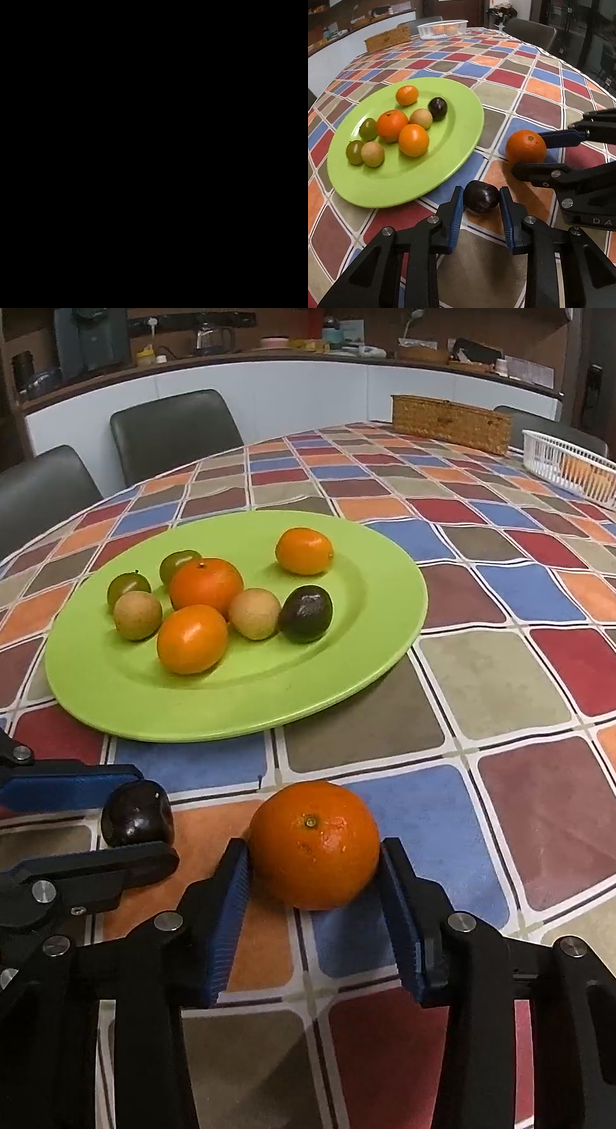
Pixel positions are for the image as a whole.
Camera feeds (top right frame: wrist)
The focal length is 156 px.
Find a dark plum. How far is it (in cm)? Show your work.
Position in the image: (481, 199)
Edges: (475, 213), (485, 182)
Size in pixels = sqrt((485 - 475)^2 + (213 - 182)^2) = 33 px
Actual size: about 2.5 cm
Distance from the camera = focal length * actual size / size in pixels = 156 * 2.5 / 33 = 11.8 cm
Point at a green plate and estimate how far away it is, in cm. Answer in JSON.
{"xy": [402, 184], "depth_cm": 12.1}
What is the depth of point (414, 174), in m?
0.130
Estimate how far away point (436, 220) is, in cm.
7.8
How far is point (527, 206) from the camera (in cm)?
12.9
